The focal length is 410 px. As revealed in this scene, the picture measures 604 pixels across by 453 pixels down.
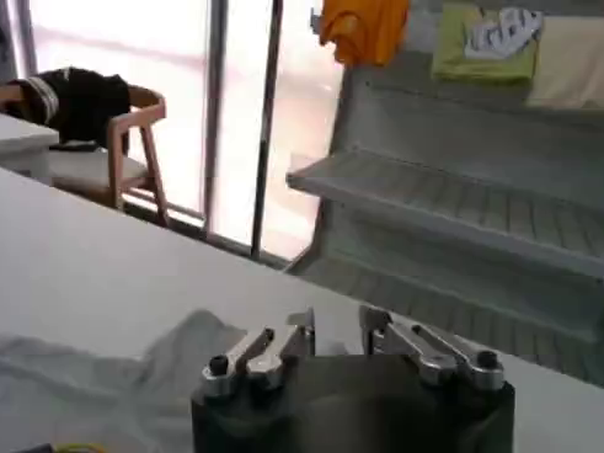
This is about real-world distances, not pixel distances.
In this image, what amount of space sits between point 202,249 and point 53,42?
225.2 centimetres

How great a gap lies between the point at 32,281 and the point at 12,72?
243.8cm

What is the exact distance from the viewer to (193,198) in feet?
6.76

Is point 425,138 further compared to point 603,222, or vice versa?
point 425,138

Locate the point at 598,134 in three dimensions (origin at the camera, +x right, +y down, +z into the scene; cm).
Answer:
(77.3, -23.9, 100.8)

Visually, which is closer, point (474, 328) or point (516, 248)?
point (516, 248)

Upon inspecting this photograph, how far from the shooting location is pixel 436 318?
46.23 inches

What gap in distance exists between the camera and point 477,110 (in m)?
1.12

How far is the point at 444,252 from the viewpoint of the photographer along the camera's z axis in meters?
1.25

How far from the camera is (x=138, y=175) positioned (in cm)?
165.4

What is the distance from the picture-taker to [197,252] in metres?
0.48

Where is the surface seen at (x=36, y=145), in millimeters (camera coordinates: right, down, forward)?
(-527, -160, 845)

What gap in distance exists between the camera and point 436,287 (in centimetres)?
130.0

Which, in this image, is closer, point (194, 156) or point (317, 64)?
point (317, 64)

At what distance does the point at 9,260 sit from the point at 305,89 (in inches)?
51.26

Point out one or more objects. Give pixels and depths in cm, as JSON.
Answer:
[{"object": "shirt", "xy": [67, 368], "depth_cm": 30.1}]

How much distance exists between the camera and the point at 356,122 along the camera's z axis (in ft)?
4.24

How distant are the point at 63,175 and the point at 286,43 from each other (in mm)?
964
